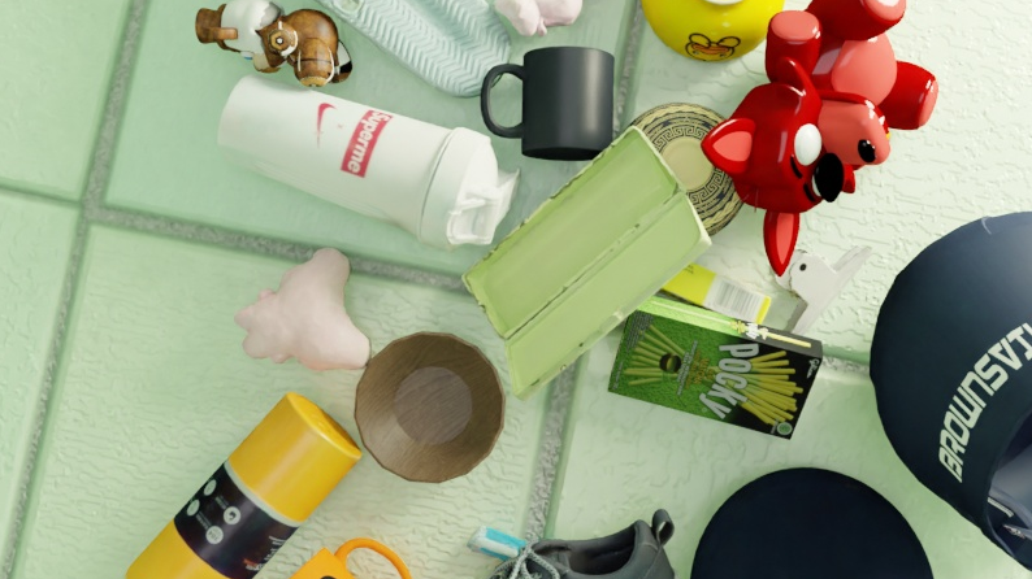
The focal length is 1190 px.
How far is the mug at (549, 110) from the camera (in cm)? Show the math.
Endpoints: (479, 101), (614, 101)
True size: about 10.4 cm
Size in the image = 614 - 479 = 135 px
Depth = focal length * true size / size in the image = 1190 * 10.4 / 135 = 91.7 cm
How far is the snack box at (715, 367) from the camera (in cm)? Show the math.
Endpoints: (620, 340), (808, 394)
True size: about 15.1 cm
Size in the image = sqrt((808 - 620)^2 + (394 - 340)^2) = 196 px
Depth = focal length * true size / size in the image = 1190 * 15.1 / 196 = 91.7 cm
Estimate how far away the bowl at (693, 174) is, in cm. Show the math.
Endpoints: (647, 110), (727, 225)
True size: about 11.0 cm
Size in the image = sqrt((727 - 647)^2 + (225 - 110)^2) = 140 px
Depth = focal length * true size / size in the image = 1190 * 11.0 / 140 = 93.5 cm
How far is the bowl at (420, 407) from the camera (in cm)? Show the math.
Endpoints: (354, 403), (505, 403)
True size: about 11.8 cm
Size in the image = 505 - 354 = 151 px
Depth = focal length * true size / size in the image = 1190 * 11.8 / 151 = 93.0 cm
